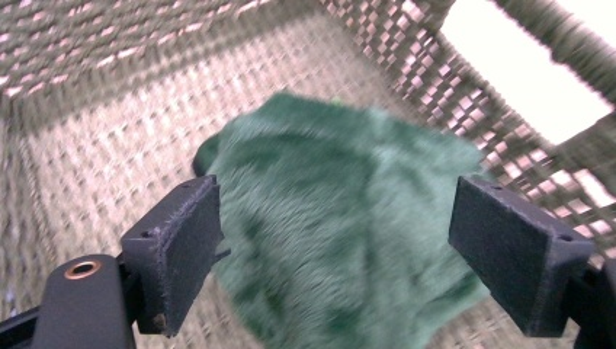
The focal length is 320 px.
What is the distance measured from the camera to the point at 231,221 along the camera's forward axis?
0.187 metres

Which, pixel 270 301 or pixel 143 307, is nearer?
pixel 143 307

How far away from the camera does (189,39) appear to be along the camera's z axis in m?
0.256

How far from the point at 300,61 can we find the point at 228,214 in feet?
0.439

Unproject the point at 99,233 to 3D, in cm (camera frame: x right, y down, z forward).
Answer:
(-13.2, 3.8, 19.8)

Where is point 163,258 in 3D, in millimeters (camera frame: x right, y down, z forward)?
(-30, 17, 65)

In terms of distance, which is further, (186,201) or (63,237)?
(63,237)

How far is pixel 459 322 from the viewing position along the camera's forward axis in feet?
0.582

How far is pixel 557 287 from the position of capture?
0.212ft

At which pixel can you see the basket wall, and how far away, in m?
(465,80), 0.170 m

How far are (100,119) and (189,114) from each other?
0.066 metres

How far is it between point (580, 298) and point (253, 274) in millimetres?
148

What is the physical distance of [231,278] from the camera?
180 mm

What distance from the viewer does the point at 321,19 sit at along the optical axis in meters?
0.264

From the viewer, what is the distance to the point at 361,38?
0.245 metres

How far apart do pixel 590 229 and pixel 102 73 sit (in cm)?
32.9

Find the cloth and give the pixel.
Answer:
[342,240]

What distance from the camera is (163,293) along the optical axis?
0.216 ft

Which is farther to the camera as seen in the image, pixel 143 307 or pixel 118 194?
pixel 118 194
